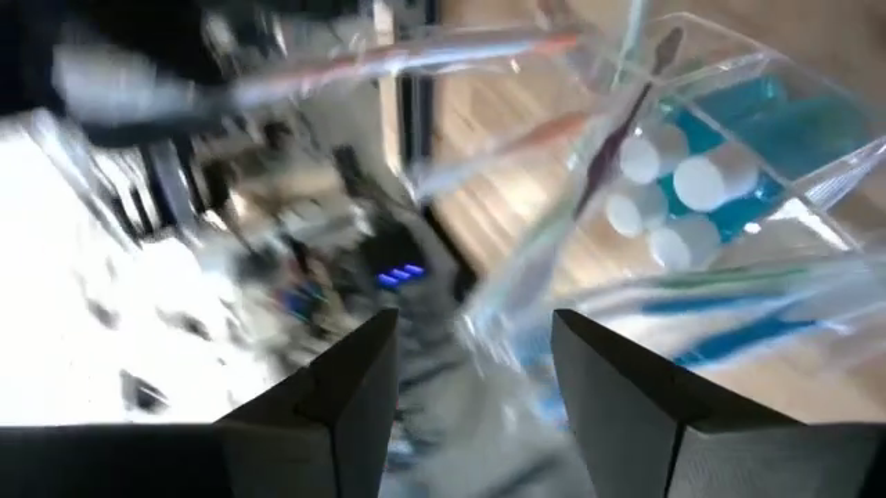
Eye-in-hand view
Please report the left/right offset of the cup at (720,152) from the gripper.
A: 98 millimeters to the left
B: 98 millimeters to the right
B

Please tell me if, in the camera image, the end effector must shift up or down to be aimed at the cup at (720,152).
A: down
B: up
B

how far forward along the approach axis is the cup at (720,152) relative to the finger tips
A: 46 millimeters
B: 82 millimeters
B

